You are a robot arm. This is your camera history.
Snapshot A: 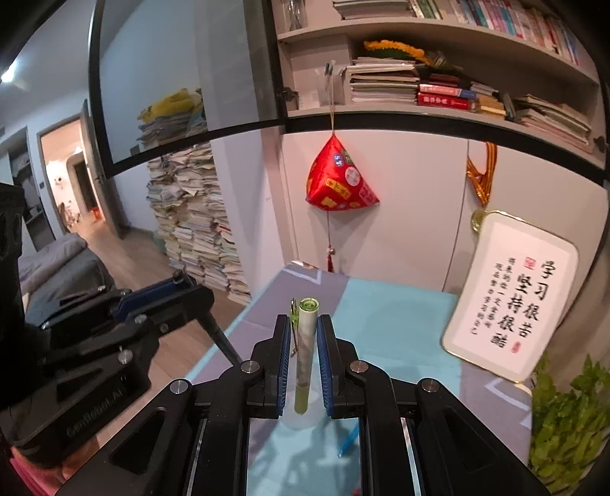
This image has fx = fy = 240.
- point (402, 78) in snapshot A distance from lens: 427 millimetres
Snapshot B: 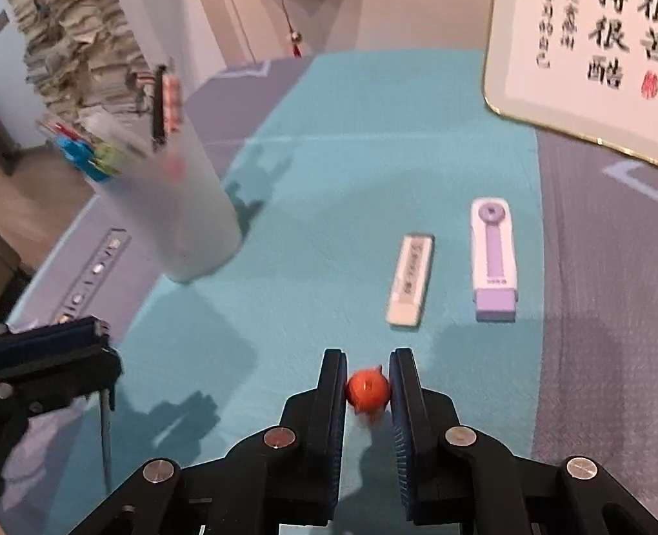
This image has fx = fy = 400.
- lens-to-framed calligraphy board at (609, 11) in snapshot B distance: 188 millimetres
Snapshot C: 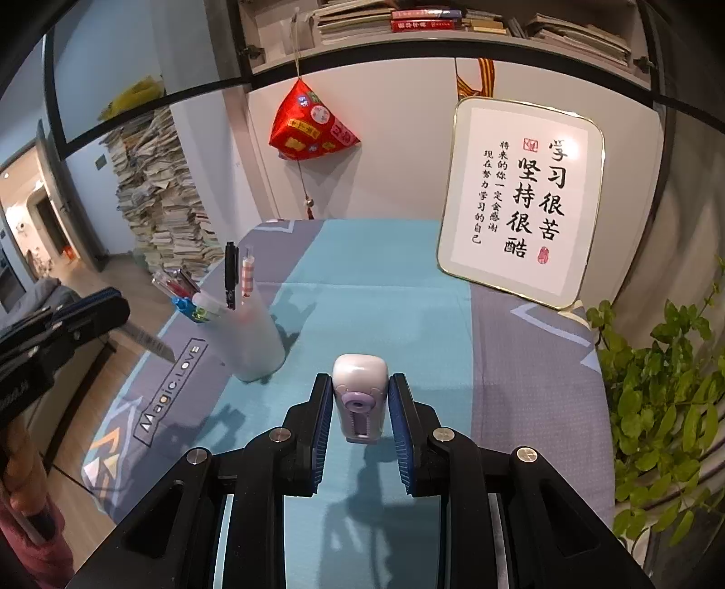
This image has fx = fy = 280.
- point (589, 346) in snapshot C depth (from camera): 234 millimetres
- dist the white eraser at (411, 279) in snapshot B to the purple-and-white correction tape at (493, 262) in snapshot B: 44 millimetres
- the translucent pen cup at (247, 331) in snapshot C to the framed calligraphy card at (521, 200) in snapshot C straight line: 326 millimetres
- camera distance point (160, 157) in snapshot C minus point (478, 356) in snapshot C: 505 millimetres
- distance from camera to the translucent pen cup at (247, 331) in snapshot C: 237 millimetres
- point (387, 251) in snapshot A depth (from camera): 672 millimetres
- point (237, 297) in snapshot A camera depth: 1252 millimetres
